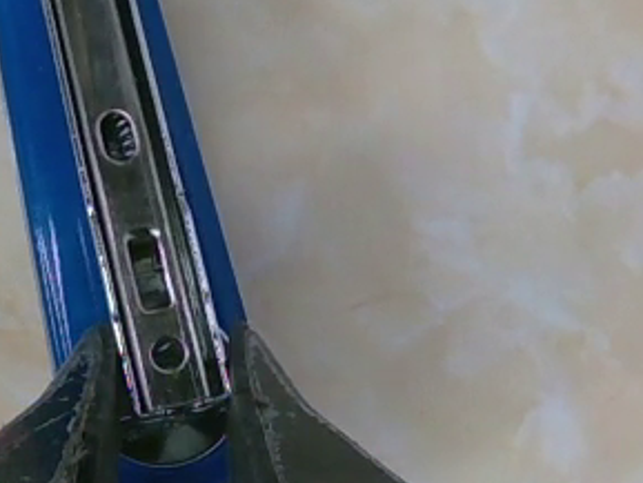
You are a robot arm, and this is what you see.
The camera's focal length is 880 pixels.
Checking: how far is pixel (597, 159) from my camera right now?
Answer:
23.4 cm.
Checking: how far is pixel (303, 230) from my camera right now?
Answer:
20.8 cm.
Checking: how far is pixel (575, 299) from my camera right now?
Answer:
23.2 cm.
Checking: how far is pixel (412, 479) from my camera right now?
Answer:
21.8 cm.
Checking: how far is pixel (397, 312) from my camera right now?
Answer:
21.6 cm.
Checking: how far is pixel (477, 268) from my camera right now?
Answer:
22.3 cm.
